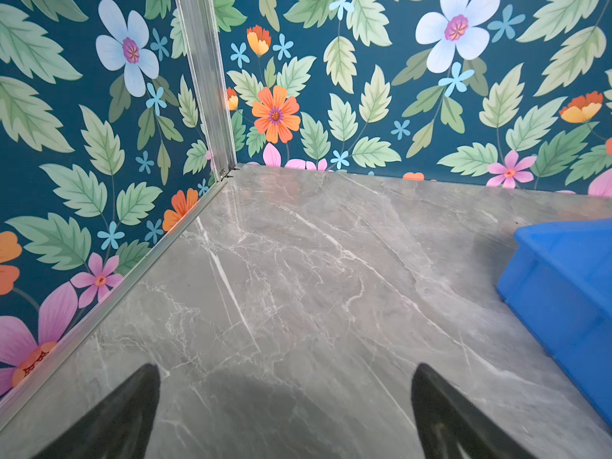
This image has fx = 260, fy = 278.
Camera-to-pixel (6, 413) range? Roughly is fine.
17cm
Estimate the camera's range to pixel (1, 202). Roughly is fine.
19cm
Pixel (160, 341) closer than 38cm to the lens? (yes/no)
yes
